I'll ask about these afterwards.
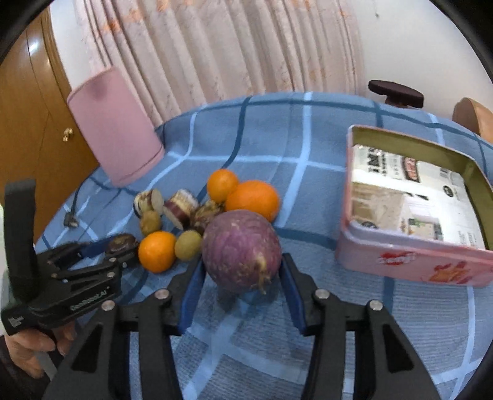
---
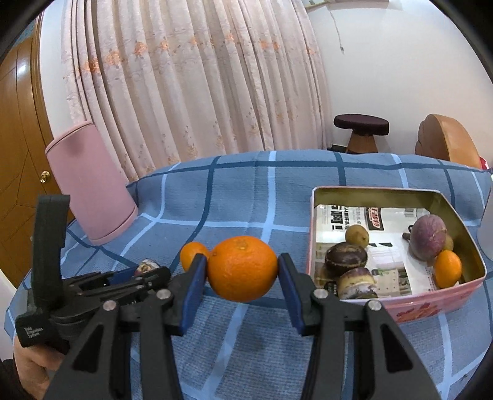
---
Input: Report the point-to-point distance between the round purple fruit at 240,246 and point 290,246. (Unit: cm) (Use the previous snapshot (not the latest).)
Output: 6.9
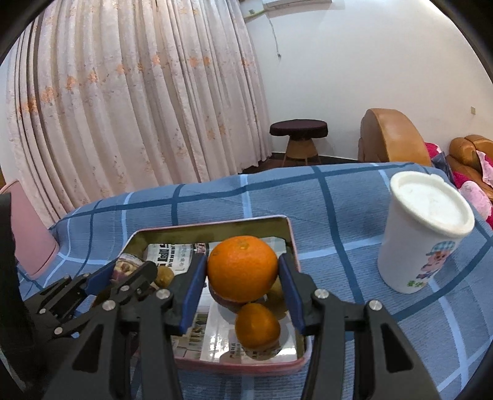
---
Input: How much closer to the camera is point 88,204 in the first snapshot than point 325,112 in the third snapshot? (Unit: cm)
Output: 155.7
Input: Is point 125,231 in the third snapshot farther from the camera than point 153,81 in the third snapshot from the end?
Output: No
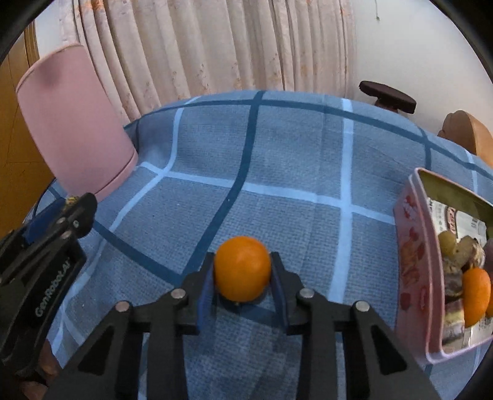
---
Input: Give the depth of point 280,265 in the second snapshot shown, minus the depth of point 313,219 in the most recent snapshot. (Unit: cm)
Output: -3.5
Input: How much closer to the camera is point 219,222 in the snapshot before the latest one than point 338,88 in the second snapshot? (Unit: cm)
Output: 152.3
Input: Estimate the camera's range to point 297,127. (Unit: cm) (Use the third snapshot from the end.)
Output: 167.3
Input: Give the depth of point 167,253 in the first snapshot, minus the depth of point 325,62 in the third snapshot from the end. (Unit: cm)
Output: -145.2
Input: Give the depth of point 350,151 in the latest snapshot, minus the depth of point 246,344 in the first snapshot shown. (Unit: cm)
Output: 5.9
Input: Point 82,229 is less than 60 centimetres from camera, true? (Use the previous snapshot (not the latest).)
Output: Yes
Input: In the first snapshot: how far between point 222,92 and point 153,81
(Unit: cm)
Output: 41.1
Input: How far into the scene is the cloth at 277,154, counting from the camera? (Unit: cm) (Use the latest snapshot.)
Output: 18.2
